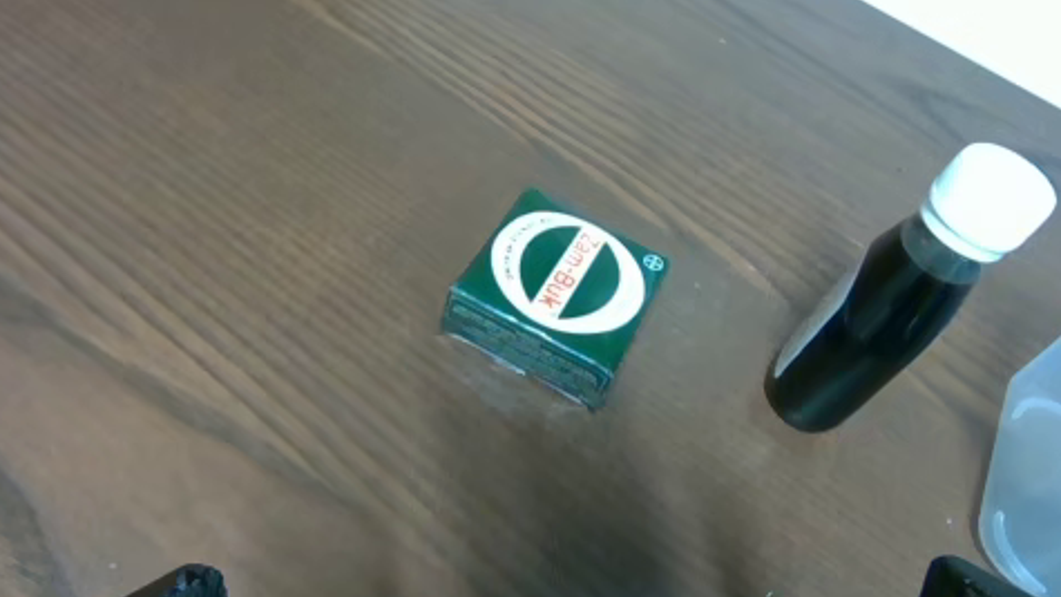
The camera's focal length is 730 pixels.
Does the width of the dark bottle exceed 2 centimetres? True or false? True
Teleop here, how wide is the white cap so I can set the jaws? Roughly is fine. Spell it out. Three centimetres
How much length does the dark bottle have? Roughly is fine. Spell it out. Twelve centimetres
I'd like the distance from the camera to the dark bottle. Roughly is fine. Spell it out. Twenty-three centimetres
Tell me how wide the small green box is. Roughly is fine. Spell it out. Six centimetres
